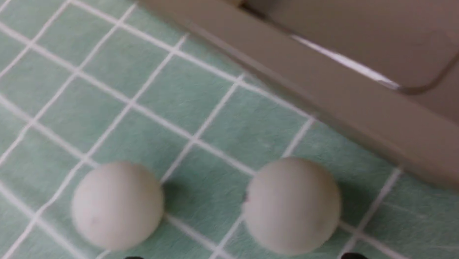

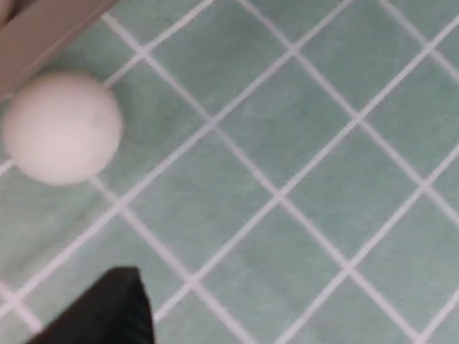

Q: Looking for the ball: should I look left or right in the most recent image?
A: left
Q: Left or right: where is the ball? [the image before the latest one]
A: left
